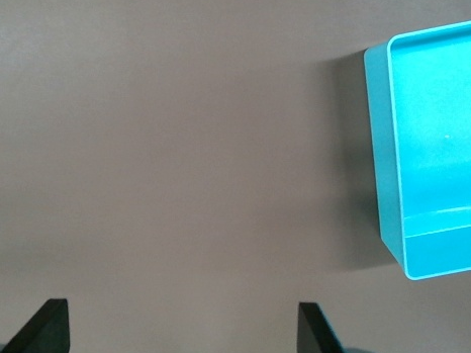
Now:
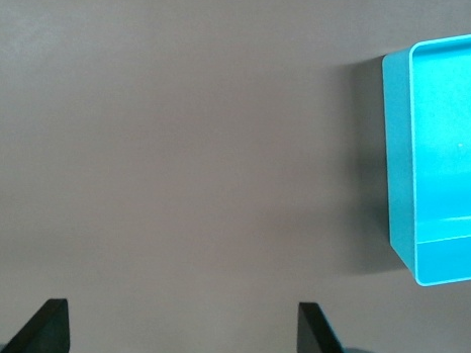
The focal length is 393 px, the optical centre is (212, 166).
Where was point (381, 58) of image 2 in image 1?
[363, 52]
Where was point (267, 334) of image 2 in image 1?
[262, 333]
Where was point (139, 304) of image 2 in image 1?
[133, 309]
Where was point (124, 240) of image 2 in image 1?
[114, 245]
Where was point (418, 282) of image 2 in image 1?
[409, 276]
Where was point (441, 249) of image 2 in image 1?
[432, 241]
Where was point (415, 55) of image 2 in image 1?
[394, 48]
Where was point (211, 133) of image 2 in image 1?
[196, 134]
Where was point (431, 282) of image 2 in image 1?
[421, 276]
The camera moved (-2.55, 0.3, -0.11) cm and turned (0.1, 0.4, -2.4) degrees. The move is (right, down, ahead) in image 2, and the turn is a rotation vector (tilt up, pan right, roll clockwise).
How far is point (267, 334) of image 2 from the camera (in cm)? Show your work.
In image 1: (262, 333)
Lens distortion: small
Without the rotation = (262, 333) rotated by (-0.1, -0.4, 2.4) degrees = (252, 336)
Shift in x = 252 - 267 = -15 px
Pixels from centre = 252 - 212 = 40 px
Depth = (focal length * move right - pixels from centre * move ahead) / shift = (393 * (-2.55) - 40 * (-0.11)) / (-15) = (-1002.15 - (-4.4)) / (-15) = -997.75 / (-15) = 66.5 cm
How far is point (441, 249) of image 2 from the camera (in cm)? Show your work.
In image 1: (432, 241)
Lens distortion: small
Without the rotation = (432, 241) rotated by (-0.1, -0.4, 2.4) degrees = (425, 250)
Shift in x = 425 - 441 = -16 px
Pixels from centre = 425 - 212 = 213 px
Depth = (focal length * move right - pixels from centre * move ahead) / shift = (393 * (-2.55) - 213 * (-0.11)) / (-16) = (-1002.15 - (-23.43)) / (-16) = -978.72 / (-16) = 61.2 cm
